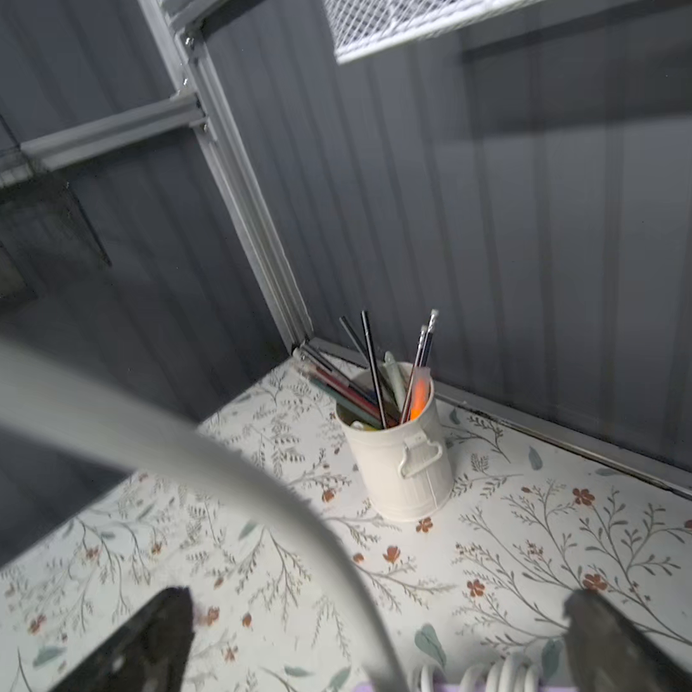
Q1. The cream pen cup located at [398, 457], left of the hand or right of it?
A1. right

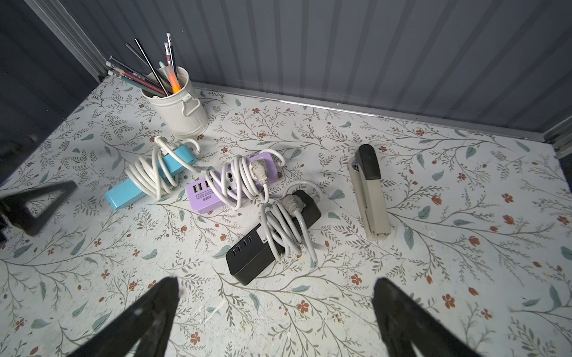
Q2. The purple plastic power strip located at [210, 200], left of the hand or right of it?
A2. left

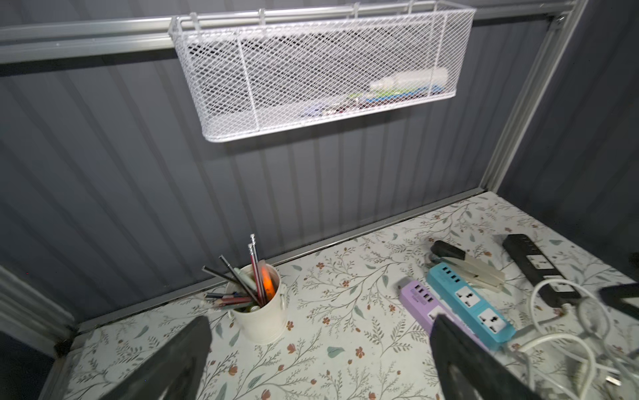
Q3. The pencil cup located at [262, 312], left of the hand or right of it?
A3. left

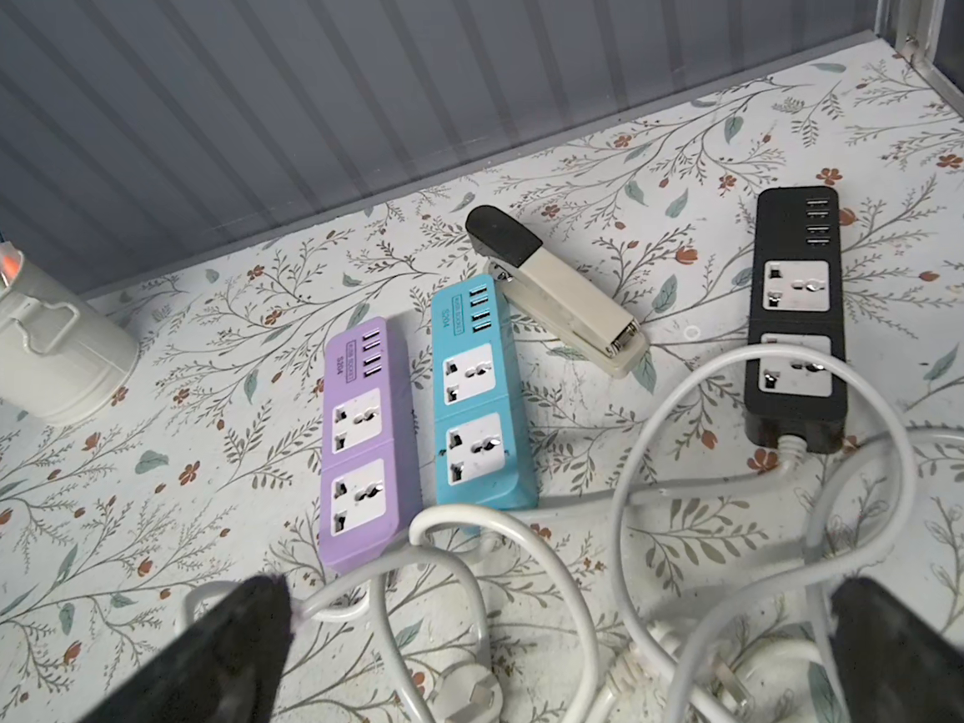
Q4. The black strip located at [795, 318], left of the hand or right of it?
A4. right

